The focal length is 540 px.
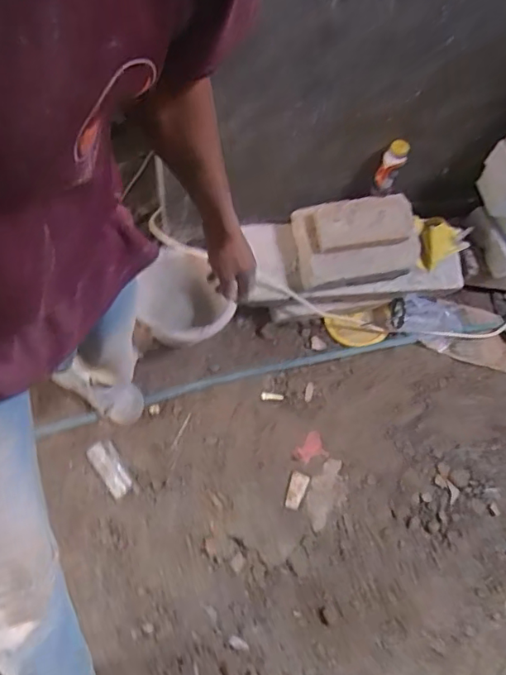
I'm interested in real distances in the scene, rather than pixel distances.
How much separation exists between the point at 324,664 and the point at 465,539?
1.472 feet

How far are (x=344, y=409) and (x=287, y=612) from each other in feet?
1.685

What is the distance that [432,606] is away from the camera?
1232 mm

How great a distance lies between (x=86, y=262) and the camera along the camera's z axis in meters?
0.475

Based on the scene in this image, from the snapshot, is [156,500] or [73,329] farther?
[156,500]

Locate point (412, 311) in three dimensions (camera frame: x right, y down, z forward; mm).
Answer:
(453, -74, 1534)

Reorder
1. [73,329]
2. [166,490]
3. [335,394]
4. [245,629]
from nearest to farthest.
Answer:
1. [73,329]
2. [245,629]
3. [166,490]
4. [335,394]

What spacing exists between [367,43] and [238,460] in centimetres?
97.1

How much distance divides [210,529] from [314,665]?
1.155 ft

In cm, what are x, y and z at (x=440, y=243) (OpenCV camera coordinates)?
(52.9, -26.5, 152.5)

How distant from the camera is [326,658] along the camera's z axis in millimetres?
1147

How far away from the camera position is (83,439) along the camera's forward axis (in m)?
1.314

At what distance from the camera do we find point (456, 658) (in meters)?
1.188

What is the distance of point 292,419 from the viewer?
55.28 inches

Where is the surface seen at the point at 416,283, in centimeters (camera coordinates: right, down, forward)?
(46.2, -15.3, 152.7)

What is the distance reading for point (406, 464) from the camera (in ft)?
4.516

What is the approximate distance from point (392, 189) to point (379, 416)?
59.8 centimetres

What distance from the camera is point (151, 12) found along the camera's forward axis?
0.854ft

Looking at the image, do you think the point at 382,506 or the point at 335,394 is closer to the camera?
the point at 382,506

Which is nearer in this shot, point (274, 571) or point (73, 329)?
point (73, 329)

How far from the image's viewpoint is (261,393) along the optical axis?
56.49 inches

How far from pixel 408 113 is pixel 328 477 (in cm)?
89.1

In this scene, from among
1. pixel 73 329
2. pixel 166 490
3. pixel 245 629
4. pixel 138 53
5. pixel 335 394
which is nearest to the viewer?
pixel 138 53
